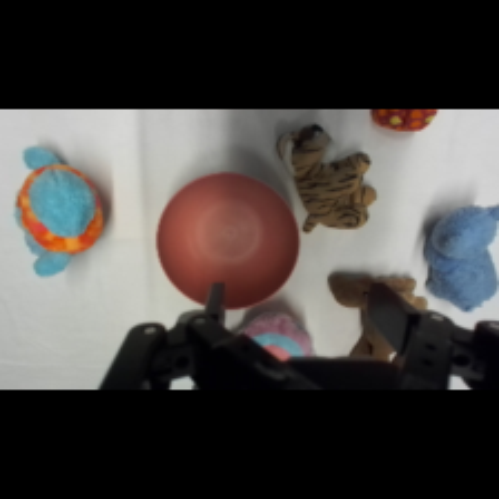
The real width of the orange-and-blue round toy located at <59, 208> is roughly 9.2 centimetres.
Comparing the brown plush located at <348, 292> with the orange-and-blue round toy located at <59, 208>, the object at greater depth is the brown plush.
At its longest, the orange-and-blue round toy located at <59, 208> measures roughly 13.5 centimetres.
